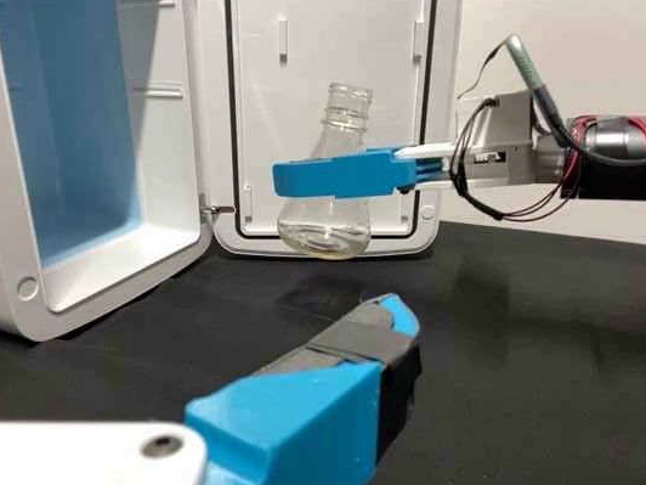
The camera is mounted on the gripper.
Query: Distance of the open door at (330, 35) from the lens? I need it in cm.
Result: 58.8 centimeters
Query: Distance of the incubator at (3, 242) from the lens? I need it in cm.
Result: 40.9 centimeters
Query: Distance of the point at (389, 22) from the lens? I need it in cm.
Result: 58.3 centimeters
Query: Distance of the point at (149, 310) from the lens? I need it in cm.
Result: 52.0 centimeters
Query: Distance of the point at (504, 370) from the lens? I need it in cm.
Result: 43.8 centimeters
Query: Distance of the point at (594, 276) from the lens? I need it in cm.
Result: 62.6 centimeters
